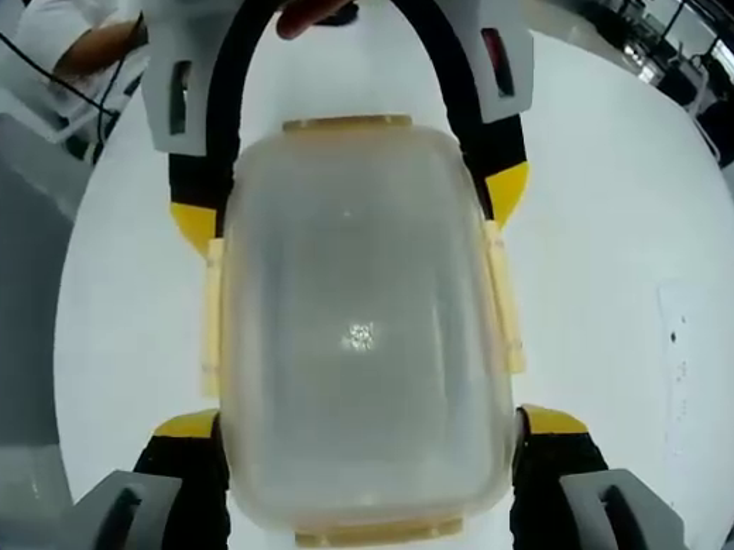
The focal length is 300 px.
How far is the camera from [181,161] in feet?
0.291

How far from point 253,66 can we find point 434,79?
194 millimetres

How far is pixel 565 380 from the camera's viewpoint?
16.3cm

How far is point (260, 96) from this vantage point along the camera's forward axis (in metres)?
0.233

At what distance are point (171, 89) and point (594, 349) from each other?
0.909 feet

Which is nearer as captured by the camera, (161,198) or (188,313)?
(188,313)

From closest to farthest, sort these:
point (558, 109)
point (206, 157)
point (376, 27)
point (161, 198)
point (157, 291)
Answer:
1. point (206, 157)
2. point (157, 291)
3. point (161, 198)
4. point (558, 109)
5. point (376, 27)

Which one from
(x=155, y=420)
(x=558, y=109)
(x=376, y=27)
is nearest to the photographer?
(x=155, y=420)

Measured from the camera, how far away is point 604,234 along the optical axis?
0.198 metres

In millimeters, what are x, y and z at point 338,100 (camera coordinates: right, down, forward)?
(-26, -153, 230)

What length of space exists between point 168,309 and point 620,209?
396 mm

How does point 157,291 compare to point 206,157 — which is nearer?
point 206,157

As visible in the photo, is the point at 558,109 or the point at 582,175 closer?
the point at 582,175

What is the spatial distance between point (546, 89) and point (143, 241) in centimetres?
44.4

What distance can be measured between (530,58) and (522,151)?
0.040m

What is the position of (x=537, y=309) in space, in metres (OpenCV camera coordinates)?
(0.115, 0.024, 0.178)

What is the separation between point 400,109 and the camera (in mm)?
228

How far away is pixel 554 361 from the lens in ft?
0.548

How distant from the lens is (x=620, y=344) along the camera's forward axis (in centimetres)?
17.0

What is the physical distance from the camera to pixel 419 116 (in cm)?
22.6

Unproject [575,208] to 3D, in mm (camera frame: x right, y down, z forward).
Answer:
(177, -57, 205)

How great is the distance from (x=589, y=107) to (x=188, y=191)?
428 millimetres

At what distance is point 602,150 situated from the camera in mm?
232
